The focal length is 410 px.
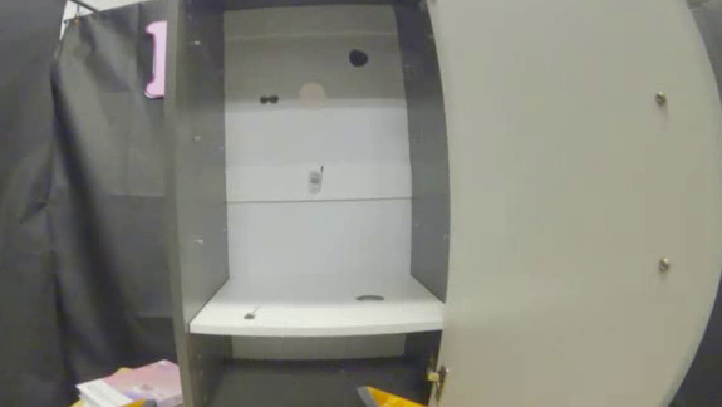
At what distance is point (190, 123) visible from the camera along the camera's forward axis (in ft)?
1.655

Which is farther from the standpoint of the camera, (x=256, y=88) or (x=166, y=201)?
(x=256, y=88)

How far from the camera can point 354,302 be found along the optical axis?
60.0cm

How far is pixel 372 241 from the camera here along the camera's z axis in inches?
30.64

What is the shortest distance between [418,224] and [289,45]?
0.471 m

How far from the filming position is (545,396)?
272mm

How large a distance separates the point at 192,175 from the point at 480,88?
0.393 meters

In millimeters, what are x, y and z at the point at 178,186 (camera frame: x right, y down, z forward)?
(-223, -23, 459)

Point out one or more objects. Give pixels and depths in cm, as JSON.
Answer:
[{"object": "cabinet", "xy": [305, 184], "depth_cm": 75.6}]

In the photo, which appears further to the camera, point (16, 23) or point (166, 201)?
point (16, 23)

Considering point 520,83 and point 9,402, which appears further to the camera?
point 9,402

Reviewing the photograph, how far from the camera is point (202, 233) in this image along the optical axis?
562mm

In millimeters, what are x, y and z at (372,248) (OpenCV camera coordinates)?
(24, 97, 778)

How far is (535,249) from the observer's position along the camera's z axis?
1.076 feet

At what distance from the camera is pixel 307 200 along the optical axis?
756 mm

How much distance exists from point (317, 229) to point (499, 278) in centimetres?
43.6

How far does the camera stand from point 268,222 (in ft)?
2.442

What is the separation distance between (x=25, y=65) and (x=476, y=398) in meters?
1.440
